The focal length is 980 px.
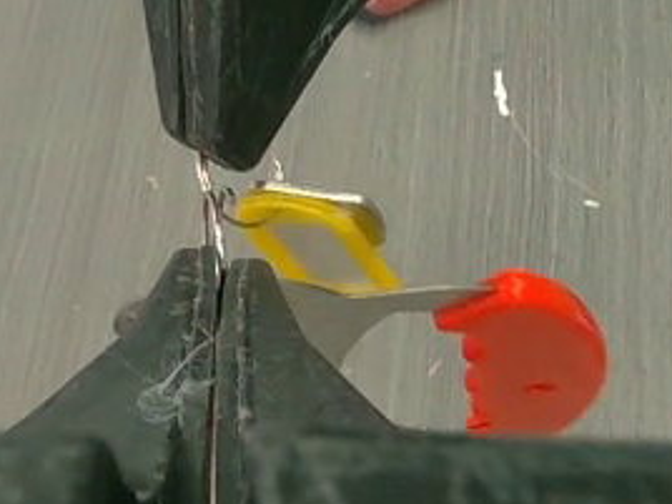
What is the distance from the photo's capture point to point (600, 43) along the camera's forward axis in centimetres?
58.6

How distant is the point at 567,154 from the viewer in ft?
1.87

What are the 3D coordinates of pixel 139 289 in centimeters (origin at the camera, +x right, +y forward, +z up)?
(-13.3, 65.6, -2.5)

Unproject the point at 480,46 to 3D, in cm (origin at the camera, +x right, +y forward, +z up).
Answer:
(8.9, 61.7, 12.9)

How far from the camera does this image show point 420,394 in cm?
55.7

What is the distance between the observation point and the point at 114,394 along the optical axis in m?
0.09

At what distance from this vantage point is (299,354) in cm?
10.3

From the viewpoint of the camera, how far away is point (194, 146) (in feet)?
0.51

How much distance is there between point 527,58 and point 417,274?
0.485 feet

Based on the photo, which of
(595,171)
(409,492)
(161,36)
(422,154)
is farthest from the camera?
(422,154)

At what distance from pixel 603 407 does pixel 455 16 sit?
0.860 ft

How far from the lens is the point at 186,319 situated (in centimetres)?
11.2

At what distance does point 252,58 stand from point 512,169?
450 mm

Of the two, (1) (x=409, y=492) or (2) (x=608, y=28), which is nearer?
(1) (x=409, y=492)

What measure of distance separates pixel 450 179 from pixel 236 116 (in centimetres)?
45.3

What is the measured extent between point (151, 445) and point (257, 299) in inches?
1.75

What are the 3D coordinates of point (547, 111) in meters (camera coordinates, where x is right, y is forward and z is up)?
(0.122, 0.585, 0.083)

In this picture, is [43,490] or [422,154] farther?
[422,154]

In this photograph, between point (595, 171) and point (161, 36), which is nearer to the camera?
point (161, 36)

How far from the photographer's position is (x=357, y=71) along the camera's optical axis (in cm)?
64.8

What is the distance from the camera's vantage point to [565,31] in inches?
23.55

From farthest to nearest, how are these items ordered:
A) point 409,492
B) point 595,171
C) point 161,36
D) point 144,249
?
point 144,249, point 595,171, point 161,36, point 409,492

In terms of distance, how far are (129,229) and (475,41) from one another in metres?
0.27
